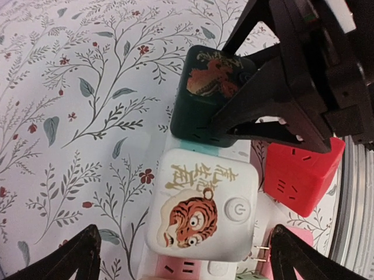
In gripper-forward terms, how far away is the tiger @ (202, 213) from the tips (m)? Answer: 0.005 m
